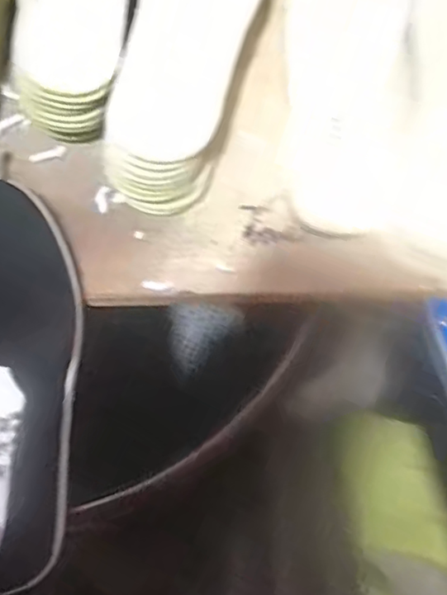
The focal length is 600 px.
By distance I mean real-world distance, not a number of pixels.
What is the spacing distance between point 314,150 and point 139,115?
0.13m

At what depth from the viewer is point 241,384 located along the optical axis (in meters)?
1.01

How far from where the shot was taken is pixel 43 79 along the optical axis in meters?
0.38

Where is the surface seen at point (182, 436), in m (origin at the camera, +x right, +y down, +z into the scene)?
(-0.069, 0.230, 0.984)

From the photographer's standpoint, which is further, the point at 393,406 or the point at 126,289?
the point at 393,406

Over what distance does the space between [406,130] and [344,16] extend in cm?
9.5

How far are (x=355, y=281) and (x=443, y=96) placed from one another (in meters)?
0.15

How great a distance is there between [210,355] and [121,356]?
208 millimetres

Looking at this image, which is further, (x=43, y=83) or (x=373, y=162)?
(x=373, y=162)

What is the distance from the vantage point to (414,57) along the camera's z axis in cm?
44.0

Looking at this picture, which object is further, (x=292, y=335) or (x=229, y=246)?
(x=292, y=335)

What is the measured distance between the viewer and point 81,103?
38.2 centimetres

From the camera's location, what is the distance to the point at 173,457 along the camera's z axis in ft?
3.19

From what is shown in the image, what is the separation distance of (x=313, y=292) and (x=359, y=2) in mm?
216

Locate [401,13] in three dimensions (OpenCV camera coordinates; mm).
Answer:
(130, -209, 446)

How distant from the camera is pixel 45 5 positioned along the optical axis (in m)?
0.39

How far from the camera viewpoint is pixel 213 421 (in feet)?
3.27

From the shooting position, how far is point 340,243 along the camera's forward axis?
428 millimetres

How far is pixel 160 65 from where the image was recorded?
1.246 feet

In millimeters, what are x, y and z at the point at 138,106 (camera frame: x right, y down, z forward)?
(-54, -121, 372)

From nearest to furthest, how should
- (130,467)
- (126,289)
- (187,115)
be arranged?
(187,115) → (126,289) → (130,467)

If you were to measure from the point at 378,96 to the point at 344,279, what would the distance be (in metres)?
0.13

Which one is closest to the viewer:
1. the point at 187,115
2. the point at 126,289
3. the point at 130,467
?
the point at 187,115
